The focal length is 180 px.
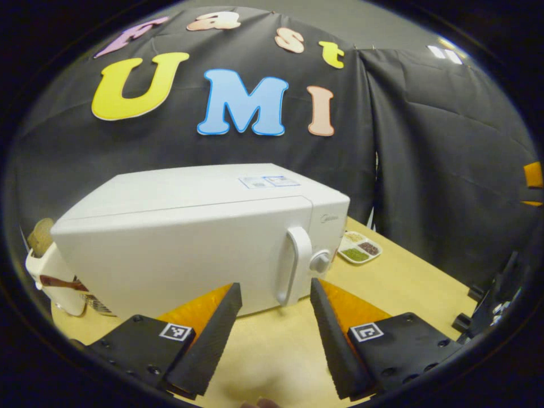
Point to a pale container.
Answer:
[48, 272]

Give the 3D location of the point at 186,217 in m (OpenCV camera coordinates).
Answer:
(-0.100, 0.017, 0.194)

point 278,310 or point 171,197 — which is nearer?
point 171,197

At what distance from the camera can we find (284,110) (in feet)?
2.422

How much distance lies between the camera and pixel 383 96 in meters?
0.826

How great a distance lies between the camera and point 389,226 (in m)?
0.946

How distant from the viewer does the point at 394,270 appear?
0.471m

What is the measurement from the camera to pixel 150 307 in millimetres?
199

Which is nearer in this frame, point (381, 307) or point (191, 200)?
point (191, 200)

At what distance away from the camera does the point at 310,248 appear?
246 mm

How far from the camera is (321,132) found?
888 millimetres

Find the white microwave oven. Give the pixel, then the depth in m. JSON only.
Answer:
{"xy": [184, 243], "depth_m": 0.197}

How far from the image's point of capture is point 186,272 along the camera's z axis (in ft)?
0.690

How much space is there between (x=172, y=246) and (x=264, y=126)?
2.295 feet

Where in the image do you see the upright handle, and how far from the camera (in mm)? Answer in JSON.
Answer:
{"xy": [301, 262], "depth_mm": 245}

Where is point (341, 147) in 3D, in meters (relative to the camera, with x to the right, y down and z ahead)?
(0.414, -0.385, 0.980)

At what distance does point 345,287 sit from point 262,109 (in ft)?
2.652

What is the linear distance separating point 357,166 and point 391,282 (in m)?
0.840

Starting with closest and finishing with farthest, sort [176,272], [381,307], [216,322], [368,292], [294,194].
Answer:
[216,322]
[176,272]
[294,194]
[381,307]
[368,292]

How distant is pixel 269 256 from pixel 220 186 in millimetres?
151
